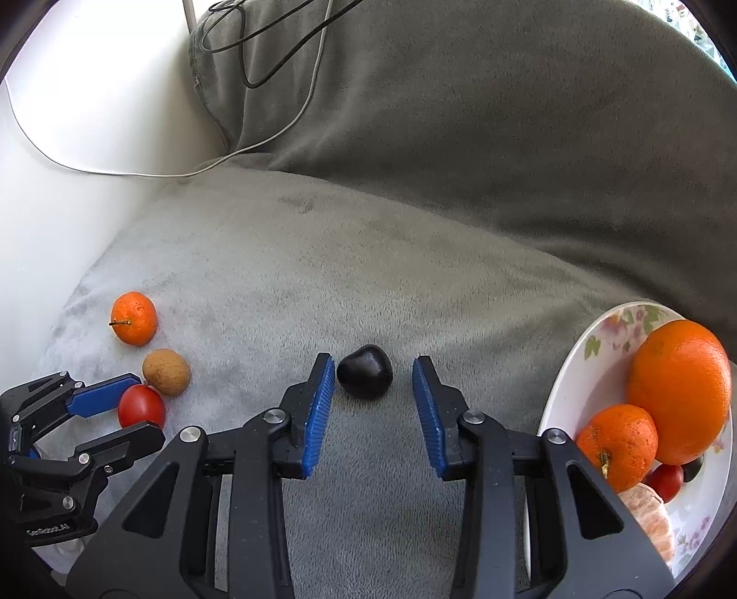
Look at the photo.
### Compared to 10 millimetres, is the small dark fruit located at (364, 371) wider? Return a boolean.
True

